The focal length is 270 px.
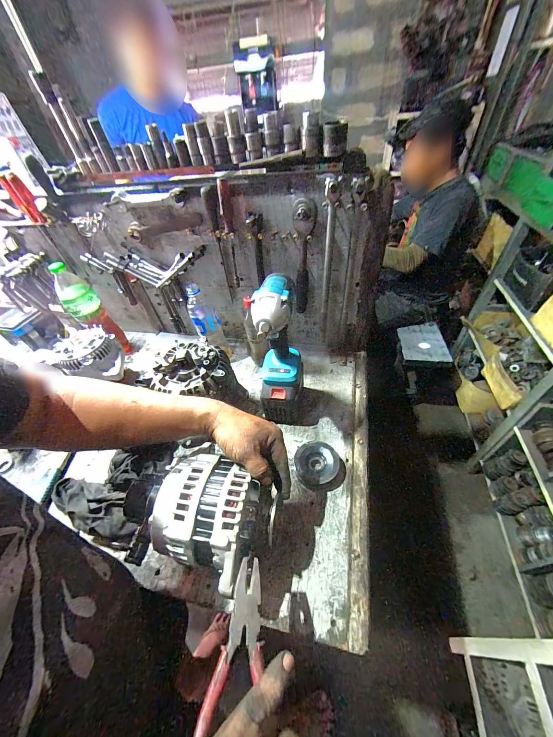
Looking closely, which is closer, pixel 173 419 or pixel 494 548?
pixel 173 419

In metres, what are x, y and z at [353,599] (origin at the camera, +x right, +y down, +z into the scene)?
(0.106, 0.321, 0.375)

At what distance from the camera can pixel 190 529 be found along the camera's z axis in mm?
332

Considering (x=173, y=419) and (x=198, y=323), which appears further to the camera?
(x=198, y=323)

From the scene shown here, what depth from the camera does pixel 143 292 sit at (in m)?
0.726

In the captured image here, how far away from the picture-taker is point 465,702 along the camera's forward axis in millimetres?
846

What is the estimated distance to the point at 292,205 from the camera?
0.495 meters

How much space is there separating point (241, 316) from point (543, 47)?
64.82 inches

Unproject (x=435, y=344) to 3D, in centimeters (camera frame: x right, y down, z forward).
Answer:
(76.5, -11.4, 129.7)

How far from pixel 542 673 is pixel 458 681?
0.496 meters

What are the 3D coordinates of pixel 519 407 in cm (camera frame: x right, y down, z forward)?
(92.2, 14.8, 102.3)

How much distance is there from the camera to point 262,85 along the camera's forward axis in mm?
2031

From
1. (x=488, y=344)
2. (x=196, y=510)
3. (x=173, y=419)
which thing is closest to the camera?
(x=196, y=510)

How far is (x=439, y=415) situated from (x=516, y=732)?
3.575 feet

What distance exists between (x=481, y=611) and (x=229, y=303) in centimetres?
144.3

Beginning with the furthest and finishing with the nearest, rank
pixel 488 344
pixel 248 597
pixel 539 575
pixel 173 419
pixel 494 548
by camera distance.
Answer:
pixel 488 344 → pixel 494 548 → pixel 539 575 → pixel 173 419 → pixel 248 597

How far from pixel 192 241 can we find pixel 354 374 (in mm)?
490

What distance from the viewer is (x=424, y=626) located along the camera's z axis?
104.8 cm

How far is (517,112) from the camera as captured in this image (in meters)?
1.235

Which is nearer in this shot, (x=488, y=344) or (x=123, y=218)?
(x=123, y=218)

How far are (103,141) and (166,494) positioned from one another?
64.0 cm

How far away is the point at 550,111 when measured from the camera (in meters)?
1.260

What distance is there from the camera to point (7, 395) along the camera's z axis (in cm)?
28.4
